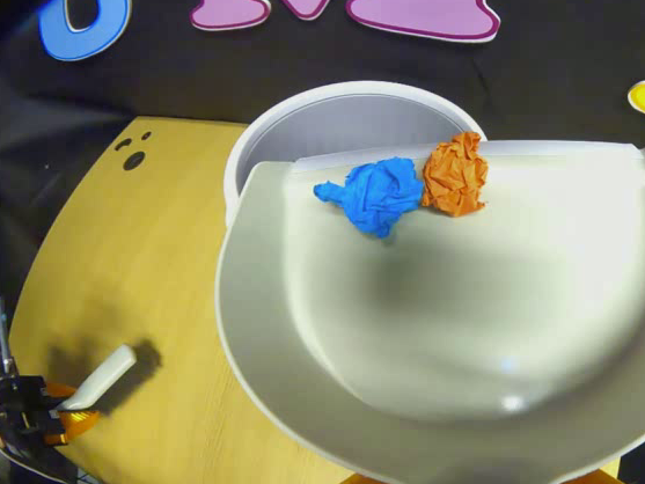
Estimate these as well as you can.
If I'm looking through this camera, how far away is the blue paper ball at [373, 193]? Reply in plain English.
The distance from the camera to the blue paper ball at [373, 193] is 0.17 meters.
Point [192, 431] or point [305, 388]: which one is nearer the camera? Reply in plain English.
The nearer to the camera, of point [192, 431] and point [305, 388], is point [305, 388].
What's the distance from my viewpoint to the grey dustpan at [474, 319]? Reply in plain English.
The estimated depth of the grey dustpan at [474, 319] from the camera is 0.15 meters.
